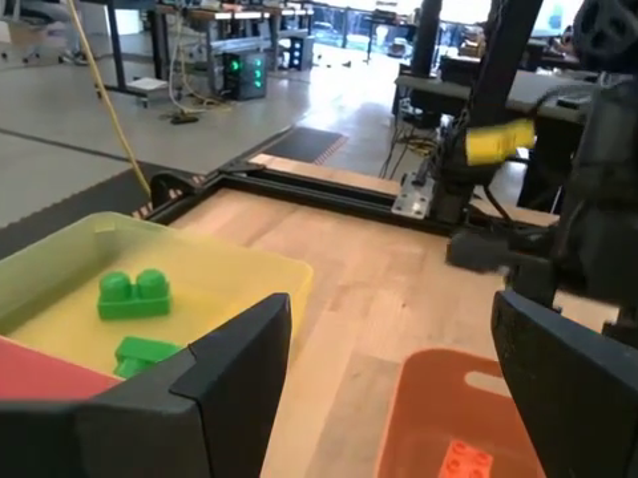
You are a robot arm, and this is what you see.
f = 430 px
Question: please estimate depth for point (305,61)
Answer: Approx. 19.4 ft.

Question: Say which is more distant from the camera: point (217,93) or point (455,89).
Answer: Point (217,93).

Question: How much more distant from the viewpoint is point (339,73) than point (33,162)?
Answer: Approx. 10.3 ft.

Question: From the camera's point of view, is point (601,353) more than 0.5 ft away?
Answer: No.

